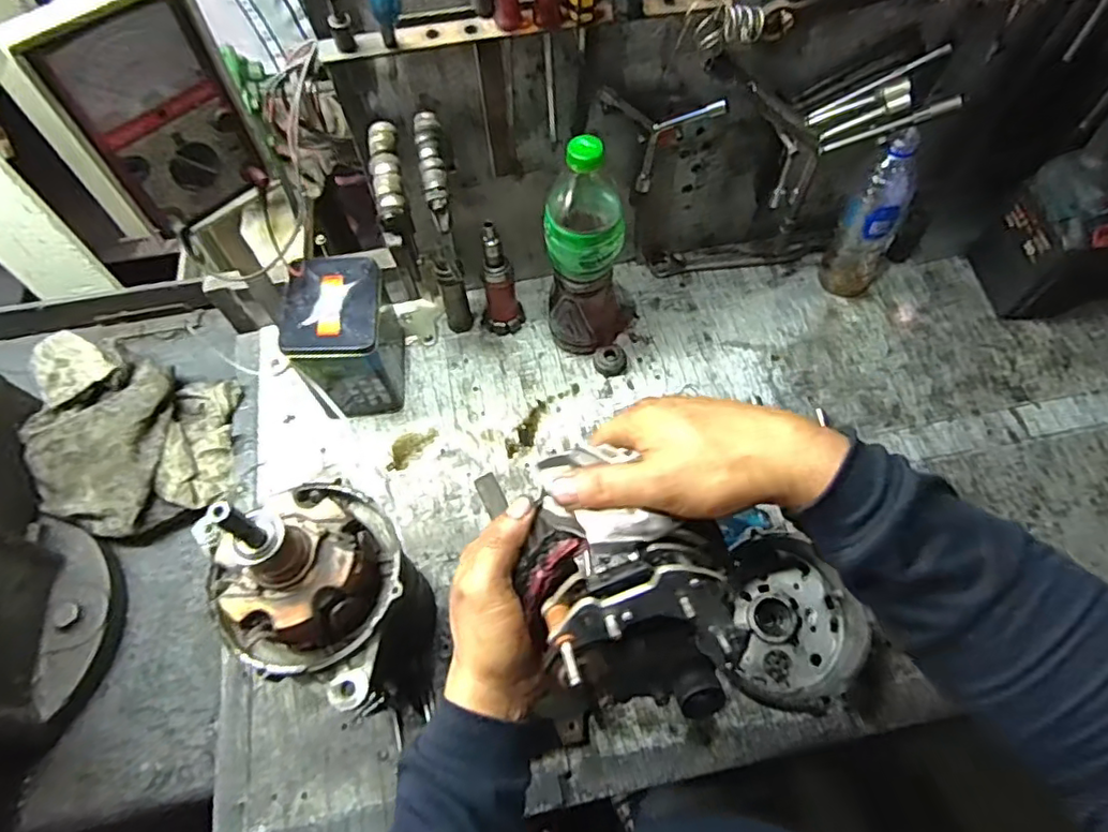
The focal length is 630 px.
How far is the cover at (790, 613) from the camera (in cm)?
57.3
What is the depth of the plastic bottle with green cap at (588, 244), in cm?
65.1
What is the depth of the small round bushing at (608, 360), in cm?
74.3
